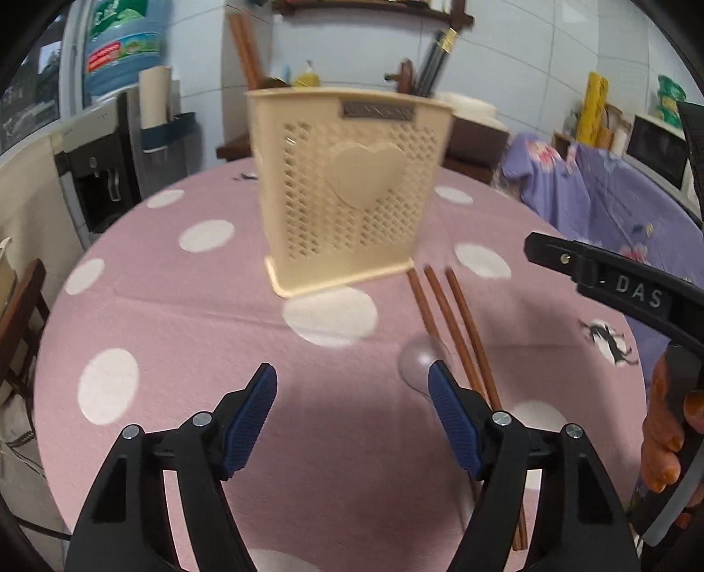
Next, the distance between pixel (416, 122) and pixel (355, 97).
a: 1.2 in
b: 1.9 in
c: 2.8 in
b
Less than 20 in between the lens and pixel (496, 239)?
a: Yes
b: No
a
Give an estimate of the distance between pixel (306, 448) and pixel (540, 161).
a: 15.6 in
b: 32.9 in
b
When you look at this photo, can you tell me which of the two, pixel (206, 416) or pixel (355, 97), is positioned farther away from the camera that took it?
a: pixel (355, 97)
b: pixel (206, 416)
a
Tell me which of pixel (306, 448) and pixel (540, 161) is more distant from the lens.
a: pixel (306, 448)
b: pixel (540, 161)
b
